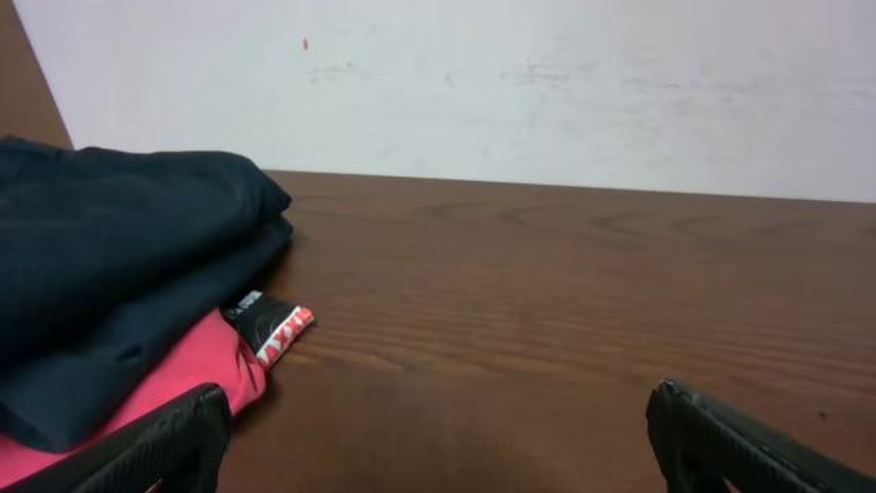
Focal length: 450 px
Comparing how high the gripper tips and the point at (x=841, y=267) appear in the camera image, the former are lower.
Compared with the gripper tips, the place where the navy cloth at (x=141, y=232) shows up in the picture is higher.
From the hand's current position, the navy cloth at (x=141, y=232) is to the left.
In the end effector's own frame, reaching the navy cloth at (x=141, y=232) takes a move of 173 mm to the left, 32 mm down and 161 mm forward.
